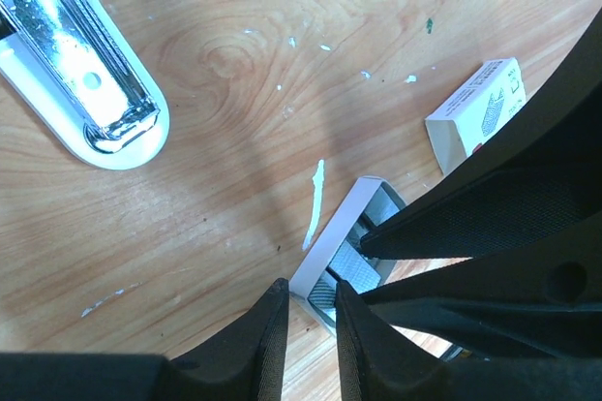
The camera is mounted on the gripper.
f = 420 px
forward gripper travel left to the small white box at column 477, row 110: 3.1 inches
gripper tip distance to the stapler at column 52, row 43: 4.0 inches
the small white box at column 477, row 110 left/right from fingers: right: 2.8 inches
